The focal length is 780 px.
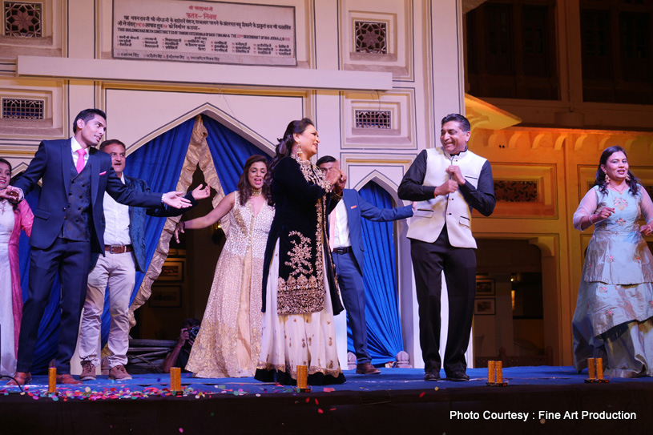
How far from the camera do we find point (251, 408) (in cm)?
345

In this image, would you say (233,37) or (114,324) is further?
(233,37)

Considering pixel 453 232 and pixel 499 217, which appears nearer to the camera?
pixel 453 232

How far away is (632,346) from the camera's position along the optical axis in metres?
5.07

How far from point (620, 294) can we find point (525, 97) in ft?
23.1

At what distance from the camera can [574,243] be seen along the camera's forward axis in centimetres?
1184

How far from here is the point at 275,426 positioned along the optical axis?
345cm

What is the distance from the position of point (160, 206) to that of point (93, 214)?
0.43 metres

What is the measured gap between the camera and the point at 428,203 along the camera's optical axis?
4.63 m

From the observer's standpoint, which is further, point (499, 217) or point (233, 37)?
point (499, 217)

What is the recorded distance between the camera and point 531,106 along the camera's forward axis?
38.0 feet

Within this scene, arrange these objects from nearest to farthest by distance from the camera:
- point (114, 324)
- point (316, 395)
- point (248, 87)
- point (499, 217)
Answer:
point (316, 395), point (114, 324), point (248, 87), point (499, 217)

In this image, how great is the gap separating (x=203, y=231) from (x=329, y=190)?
7323 millimetres

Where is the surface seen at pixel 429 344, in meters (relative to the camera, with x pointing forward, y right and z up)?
(4.46, 0.59, -0.73)

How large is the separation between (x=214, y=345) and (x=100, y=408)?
101 inches

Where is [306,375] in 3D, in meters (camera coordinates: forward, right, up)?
(3.68, -0.09, -0.74)

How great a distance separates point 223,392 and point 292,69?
14.8 ft

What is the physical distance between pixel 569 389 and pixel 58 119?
17.1 ft

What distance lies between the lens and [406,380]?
448 centimetres

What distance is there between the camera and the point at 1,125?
7.00 m

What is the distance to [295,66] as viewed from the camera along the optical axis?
300 inches

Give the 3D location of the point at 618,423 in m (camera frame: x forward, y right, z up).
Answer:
(3.79, 1.42, -1.00)

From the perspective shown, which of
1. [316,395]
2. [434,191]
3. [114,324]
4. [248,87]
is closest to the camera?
[316,395]
